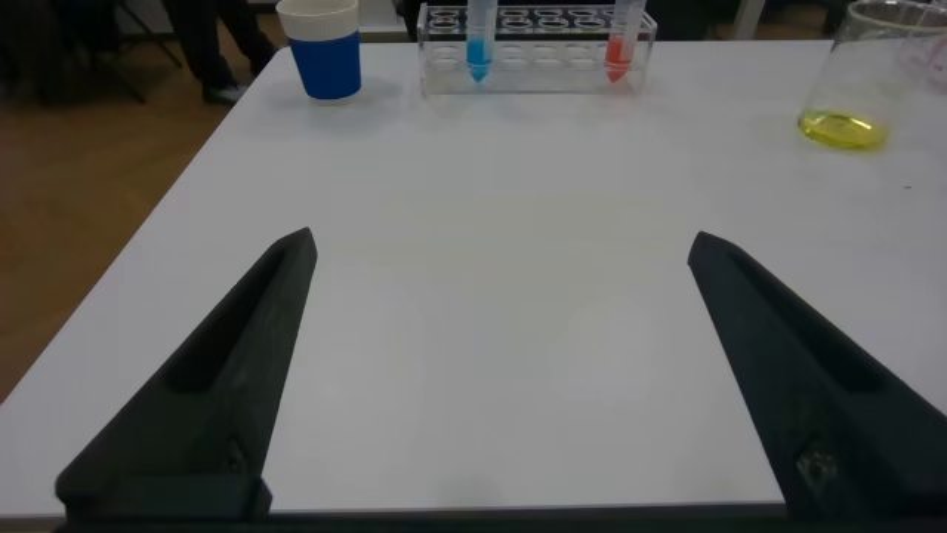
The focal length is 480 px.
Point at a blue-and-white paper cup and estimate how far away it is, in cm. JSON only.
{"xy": [320, 21], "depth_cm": 43.4}
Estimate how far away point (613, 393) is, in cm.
25.4
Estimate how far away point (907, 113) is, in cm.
48.4
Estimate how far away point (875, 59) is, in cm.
38.1
